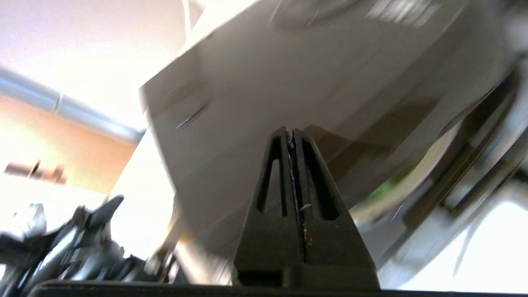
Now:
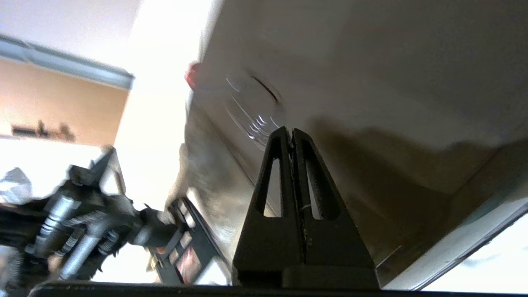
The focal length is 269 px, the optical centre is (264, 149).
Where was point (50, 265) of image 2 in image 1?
out of view
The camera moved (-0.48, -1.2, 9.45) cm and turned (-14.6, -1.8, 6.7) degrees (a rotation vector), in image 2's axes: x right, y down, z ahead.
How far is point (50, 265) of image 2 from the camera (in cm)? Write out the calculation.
Same point in image 1: out of view, so can't triangulate
Depth by eye ≈ 43.7 cm
